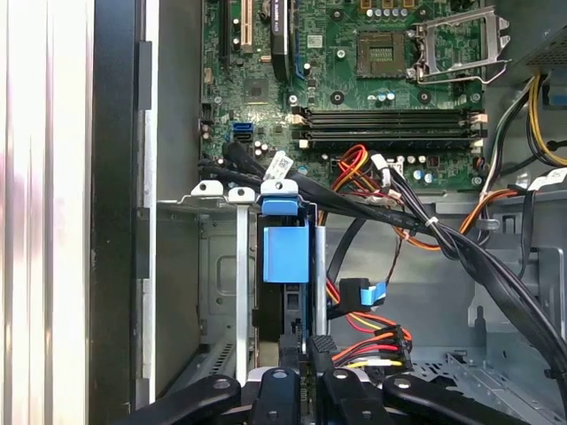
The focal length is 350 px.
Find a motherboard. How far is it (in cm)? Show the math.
Position in the image: (310, 79)
Opposite edges: (202, 96), (482, 96)
Span in the image = 482 - 202 = 280 px
True span: about 24.2 cm
Distance from the camera = focal length * true span / span in the image = 350 * 24.2 / 280 = 30.2 cm
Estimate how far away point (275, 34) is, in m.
0.240
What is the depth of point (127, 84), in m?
0.153
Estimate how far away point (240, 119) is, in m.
0.308
